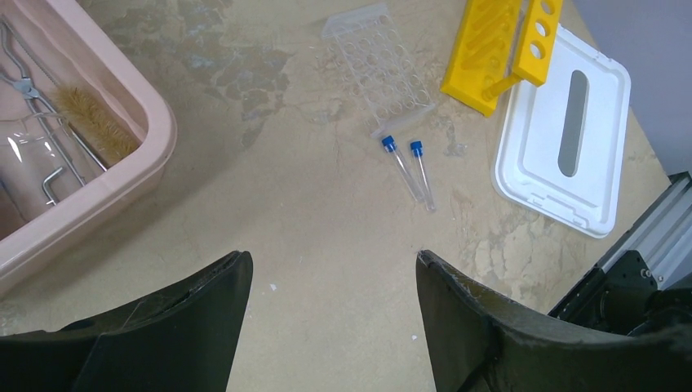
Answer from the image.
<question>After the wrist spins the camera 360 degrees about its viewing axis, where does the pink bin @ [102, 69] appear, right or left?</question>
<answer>Left.</answer>
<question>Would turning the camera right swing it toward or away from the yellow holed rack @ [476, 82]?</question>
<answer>Toward.</answer>
